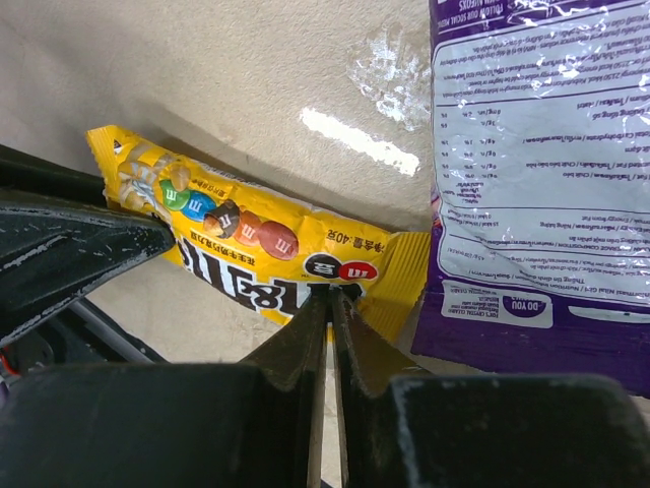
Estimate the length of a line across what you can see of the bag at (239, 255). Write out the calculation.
Real size: about 4.3 cm
Edge pixels: (226, 294), (263, 187)
Size in the image = sqrt((263 - 226)^2 + (294 - 187)^2) = 113 px
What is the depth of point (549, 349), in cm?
10.1
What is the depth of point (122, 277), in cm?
22.3
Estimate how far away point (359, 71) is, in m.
0.121
